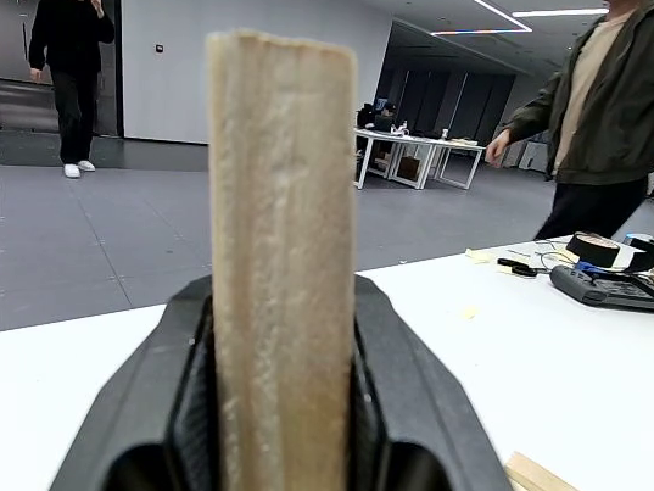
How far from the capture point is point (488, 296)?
67.6 centimetres

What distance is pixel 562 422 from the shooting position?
0.386 meters

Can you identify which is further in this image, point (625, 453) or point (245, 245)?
point (625, 453)

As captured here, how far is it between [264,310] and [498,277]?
0.813 metres

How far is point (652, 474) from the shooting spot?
0.338 metres

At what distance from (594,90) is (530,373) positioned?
1199 millimetres

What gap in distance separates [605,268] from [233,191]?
3.332ft

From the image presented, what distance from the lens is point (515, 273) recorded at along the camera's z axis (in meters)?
0.820

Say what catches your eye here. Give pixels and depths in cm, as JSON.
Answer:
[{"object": "leg", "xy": [281, 267], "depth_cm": 6.0}]

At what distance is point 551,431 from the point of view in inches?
14.52

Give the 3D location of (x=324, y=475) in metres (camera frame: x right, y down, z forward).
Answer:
(0.000, 0.040, 0.062)

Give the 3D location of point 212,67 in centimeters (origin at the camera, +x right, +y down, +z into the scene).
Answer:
(-1.9, -2.9, 6.2)

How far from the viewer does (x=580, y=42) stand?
4.523 ft

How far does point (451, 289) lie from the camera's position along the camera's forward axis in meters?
0.676

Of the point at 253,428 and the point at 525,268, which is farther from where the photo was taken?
the point at 525,268

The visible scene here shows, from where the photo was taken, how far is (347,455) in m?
0.062

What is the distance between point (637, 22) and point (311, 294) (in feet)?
5.191

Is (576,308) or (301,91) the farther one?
(576,308)
